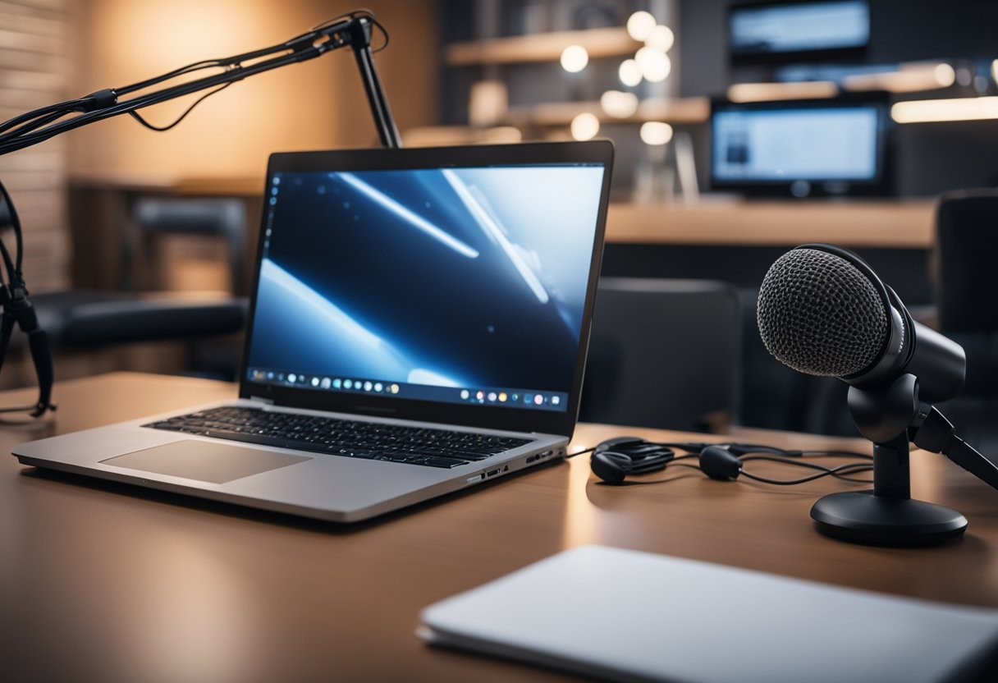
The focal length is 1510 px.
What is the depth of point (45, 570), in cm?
82.7
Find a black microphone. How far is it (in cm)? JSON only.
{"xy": [851, 324], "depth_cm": 85.4}
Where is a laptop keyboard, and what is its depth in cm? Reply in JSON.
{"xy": [341, 437], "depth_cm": 104.4}
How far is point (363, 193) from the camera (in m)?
1.168
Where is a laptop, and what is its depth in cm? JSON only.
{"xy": [387, 336], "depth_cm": 113.2}
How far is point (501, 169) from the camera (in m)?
1.107
